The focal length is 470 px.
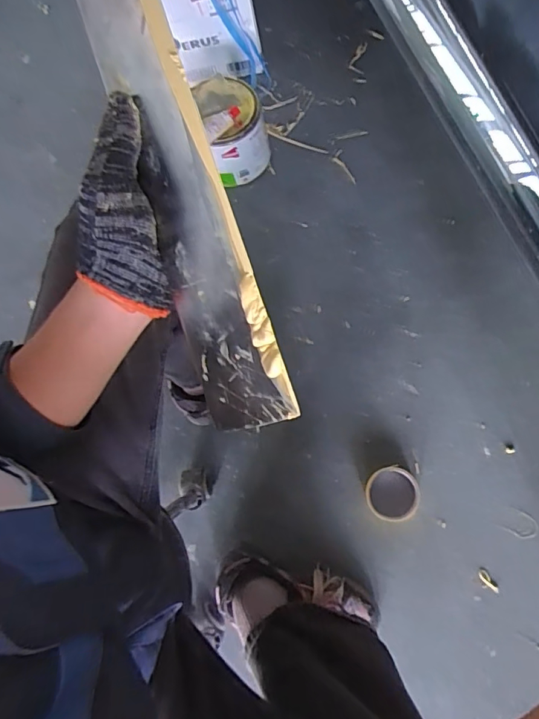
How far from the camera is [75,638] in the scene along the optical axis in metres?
0.301

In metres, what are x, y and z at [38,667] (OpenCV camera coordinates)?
(-0.119, 0.161, 0.270)

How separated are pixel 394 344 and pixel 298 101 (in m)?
0.587

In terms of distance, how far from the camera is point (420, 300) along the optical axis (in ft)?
2.853

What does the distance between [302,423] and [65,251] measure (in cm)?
53.3

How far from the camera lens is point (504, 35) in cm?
35.6

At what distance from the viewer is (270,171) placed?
1.000 metres

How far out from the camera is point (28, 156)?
1.139 m

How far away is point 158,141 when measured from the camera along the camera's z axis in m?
0.305

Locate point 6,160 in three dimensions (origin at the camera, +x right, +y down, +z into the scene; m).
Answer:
(-0.610, -0.475, 1.145)

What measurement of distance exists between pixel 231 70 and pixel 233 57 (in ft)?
0.113

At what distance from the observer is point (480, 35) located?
0.387m

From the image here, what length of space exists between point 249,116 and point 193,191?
27.69 inches

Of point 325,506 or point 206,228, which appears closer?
point 206,228

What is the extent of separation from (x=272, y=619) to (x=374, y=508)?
0.254m

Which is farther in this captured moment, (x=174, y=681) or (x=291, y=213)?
(x=291, y=213)

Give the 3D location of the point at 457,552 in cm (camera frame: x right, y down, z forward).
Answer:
(31.3, 31.3, 76.7)

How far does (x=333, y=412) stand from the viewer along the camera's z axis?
84.3 cm

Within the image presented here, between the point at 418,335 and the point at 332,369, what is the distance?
0.567 feet

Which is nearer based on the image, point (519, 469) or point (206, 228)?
point (206, 228)

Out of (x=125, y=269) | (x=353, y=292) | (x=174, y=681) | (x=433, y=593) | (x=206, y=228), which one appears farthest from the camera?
(x=353, y=292)

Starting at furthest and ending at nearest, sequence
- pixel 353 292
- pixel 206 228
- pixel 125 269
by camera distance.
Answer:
1. pixel 353 292
2. pixel 125 269
3. pixel 206 228

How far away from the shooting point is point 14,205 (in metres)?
1.112
